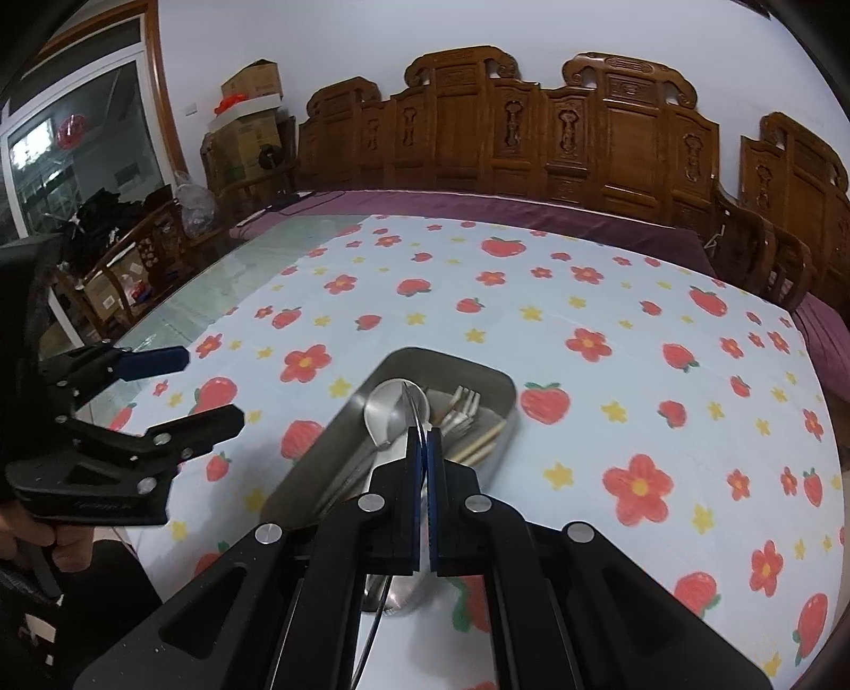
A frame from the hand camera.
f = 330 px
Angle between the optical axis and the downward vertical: 49°
